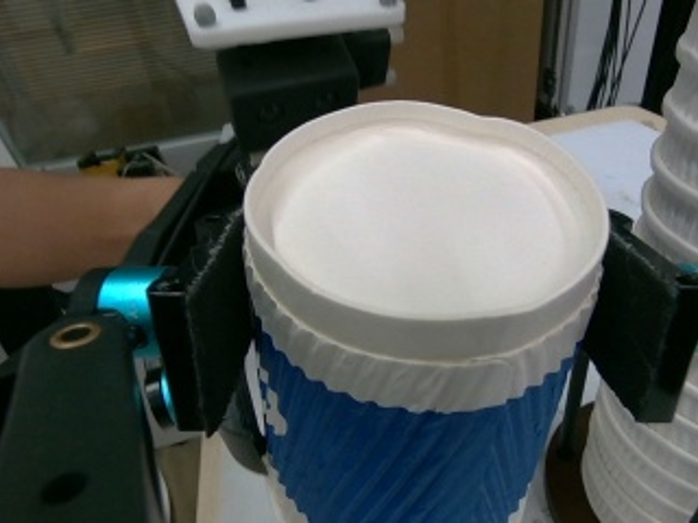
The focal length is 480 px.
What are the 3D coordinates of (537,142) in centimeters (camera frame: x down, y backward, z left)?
(-2.4, -9.4, -3.8)

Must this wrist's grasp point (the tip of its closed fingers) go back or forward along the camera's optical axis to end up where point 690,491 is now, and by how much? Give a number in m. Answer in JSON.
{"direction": "forward", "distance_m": 0.042}

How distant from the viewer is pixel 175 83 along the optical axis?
2466mm

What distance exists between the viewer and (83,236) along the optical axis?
1.136 feet

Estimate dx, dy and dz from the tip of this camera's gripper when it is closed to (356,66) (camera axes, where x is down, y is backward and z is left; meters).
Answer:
(-0.073, -0.050, 0.011)

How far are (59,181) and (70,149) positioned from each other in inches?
98.39

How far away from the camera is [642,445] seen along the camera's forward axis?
0.540 ft

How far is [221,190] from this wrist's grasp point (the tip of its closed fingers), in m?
0.088

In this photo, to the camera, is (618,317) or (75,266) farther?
(75,266)

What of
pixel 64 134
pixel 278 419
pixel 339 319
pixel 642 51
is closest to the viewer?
pixel 339 319

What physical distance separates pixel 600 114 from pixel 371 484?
26.21 inches

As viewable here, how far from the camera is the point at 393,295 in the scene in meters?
0.071

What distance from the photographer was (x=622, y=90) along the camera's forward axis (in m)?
1.463

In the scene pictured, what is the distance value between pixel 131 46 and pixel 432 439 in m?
2.679

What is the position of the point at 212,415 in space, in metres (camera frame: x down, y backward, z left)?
(0.027, -0.085, 0.024)

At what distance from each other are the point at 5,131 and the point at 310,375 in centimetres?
282.0

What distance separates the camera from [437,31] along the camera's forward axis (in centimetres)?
178.8

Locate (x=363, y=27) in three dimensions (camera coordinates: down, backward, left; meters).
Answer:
(-0.073, -0.148, -0.005)

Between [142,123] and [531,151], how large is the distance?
277.4 centimetres

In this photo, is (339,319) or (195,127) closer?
(339,319)

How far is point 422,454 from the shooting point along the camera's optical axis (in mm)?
76

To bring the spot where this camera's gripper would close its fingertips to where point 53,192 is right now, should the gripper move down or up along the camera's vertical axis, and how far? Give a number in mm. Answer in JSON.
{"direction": "up", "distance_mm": 55}

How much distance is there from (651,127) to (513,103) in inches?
61.86

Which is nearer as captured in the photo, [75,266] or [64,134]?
[75,266]

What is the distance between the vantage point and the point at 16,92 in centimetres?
221.9

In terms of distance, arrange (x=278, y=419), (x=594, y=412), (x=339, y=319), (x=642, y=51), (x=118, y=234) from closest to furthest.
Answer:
1. (x=339, y=319)
2. (x=278, y=419)
3. (x=594, y=412)
4. (x=118, y=234)
5. (x=642, y=51)

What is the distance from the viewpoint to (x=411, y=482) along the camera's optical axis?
0.261 feet
